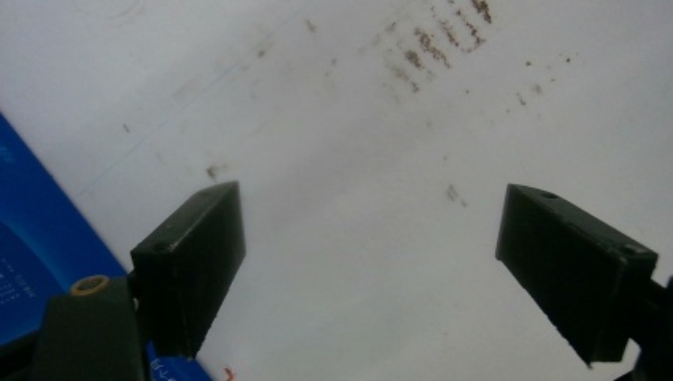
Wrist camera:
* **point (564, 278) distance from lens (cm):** 7.8
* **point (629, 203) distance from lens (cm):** 19.8
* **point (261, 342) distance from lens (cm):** 21.9
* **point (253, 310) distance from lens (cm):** 21.6
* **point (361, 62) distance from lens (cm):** 19.4
